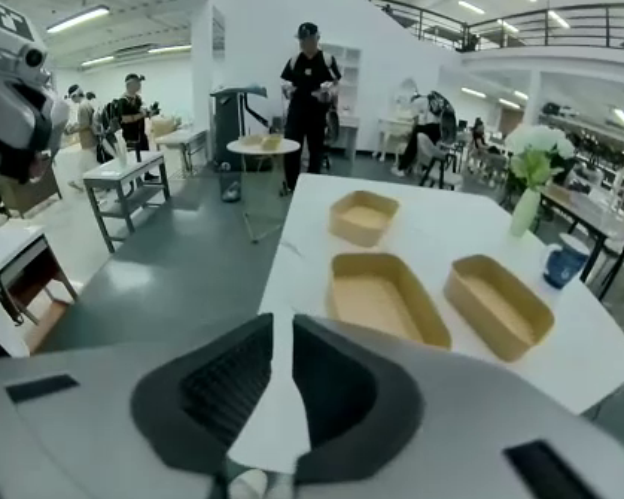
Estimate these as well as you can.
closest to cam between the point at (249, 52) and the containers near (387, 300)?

containers near (387, 300)

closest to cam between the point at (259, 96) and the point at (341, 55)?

point at (259, 96)

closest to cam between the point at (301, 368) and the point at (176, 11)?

point at (301, 368)

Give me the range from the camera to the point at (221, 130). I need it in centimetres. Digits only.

237

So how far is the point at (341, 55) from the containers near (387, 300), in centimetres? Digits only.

405

